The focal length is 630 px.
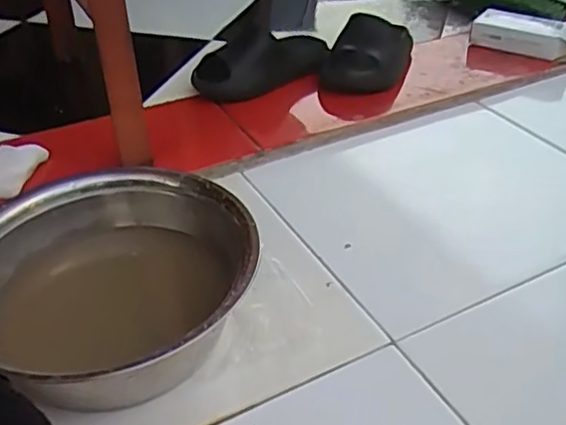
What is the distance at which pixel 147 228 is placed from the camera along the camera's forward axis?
2.138ft

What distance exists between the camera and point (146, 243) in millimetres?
647

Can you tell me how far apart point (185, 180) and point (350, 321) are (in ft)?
0.716

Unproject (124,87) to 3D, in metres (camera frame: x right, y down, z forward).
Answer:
(-0.185, -0.145, 0.743)

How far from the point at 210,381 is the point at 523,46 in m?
0.803

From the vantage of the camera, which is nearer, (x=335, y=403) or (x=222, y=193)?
(x=335, y=403)

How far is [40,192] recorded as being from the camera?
24.02 inches

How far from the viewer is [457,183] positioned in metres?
1.053

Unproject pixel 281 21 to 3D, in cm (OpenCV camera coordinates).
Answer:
(-0.4, -58.1, 193.3)

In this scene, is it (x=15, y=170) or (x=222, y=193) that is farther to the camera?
(x=15, y=170)

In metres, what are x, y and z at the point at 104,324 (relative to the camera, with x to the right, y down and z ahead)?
(-0.174, 0.109, 0.624)

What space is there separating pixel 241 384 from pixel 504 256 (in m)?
0.703

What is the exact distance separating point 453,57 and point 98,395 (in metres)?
0.824

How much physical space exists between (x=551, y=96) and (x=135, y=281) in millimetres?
771

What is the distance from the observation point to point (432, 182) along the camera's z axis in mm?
1049

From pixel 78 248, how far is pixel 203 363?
0.610ft

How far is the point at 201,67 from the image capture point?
0.981 m

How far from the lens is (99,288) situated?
2.077 ft

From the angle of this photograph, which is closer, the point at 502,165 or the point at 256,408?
the point at 256,408

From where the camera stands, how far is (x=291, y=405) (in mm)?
535

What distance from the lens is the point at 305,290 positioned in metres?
0.623

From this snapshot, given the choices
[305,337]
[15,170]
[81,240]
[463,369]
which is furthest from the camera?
[463,369]

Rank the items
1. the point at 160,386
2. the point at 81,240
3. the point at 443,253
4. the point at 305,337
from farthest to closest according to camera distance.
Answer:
the point at 443,253 > the point at 81,240 > the point at 305,337 > the point at 160,386
